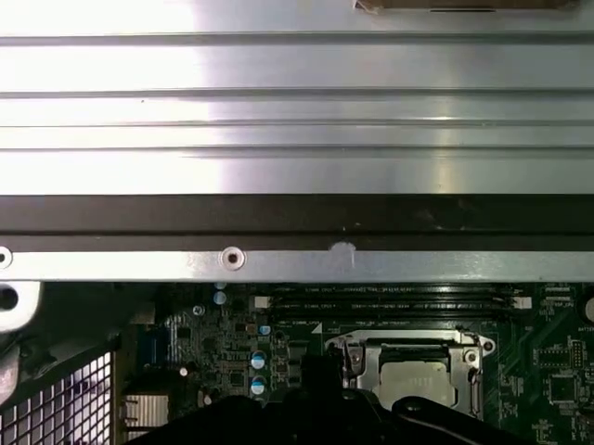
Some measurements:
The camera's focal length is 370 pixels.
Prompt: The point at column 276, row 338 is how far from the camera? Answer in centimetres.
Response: 22.6 centimetres

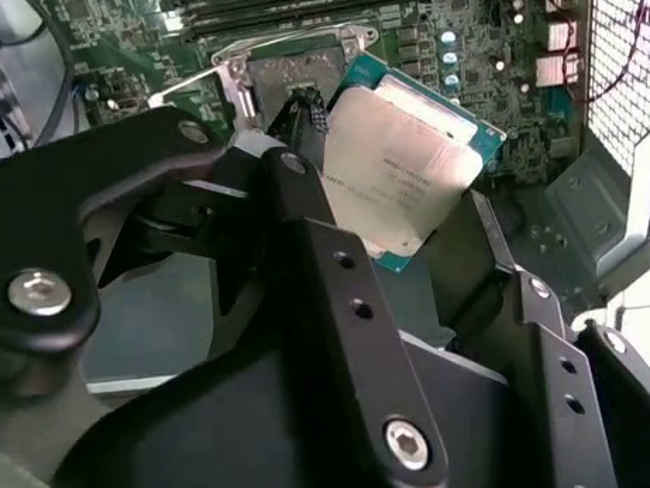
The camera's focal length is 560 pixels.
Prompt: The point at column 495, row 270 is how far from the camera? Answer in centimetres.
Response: 12.4 centimetres

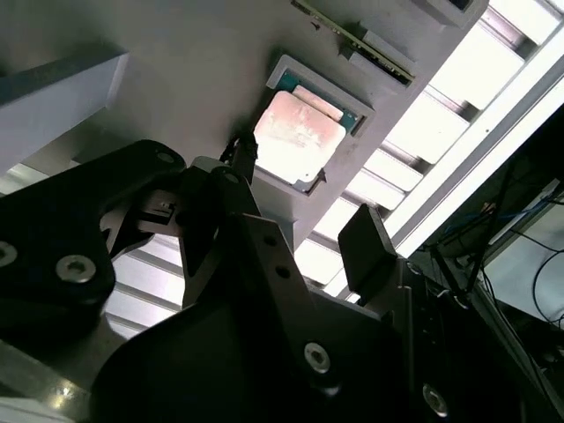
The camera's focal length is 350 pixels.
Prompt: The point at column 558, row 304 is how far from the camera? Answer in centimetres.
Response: 130.4 centimetres

